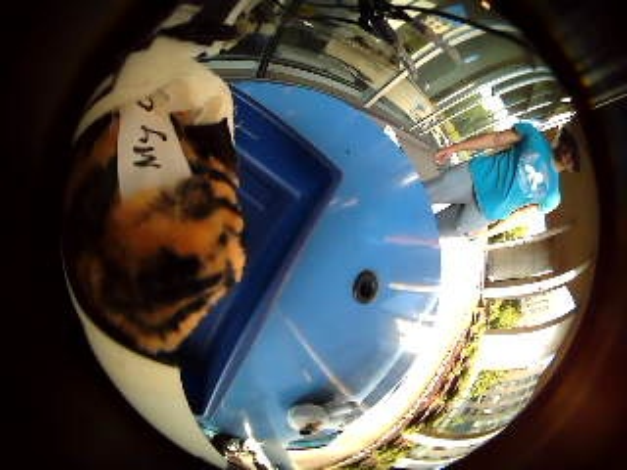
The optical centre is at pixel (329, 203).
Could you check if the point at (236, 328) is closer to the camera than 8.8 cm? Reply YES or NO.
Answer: NO
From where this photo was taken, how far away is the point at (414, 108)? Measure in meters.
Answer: Approximately 2.460 m
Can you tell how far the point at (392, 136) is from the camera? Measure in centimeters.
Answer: Approximately 84.0 cm
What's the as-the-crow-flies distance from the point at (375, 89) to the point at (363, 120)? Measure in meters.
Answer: Approximately 1.550 m
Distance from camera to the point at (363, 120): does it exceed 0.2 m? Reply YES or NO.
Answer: YES
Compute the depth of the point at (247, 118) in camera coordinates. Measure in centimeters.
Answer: Approximately 16.1 cm
